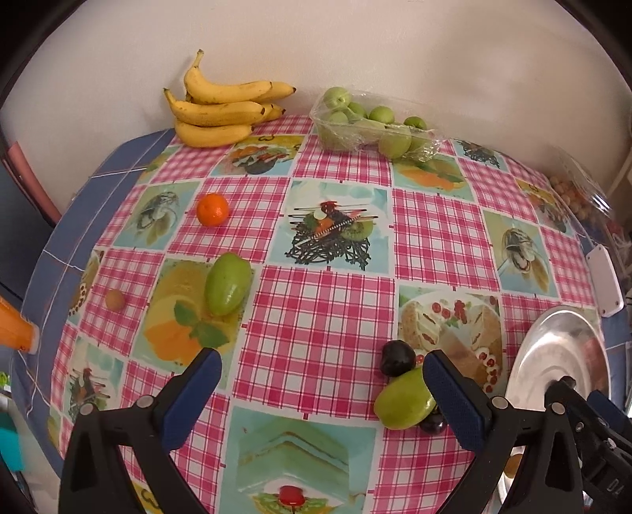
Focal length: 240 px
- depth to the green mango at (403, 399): 13.8 centimeters
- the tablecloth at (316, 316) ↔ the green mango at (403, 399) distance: 9.8 centimeters
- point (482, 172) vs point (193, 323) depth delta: 10.3 centimeters
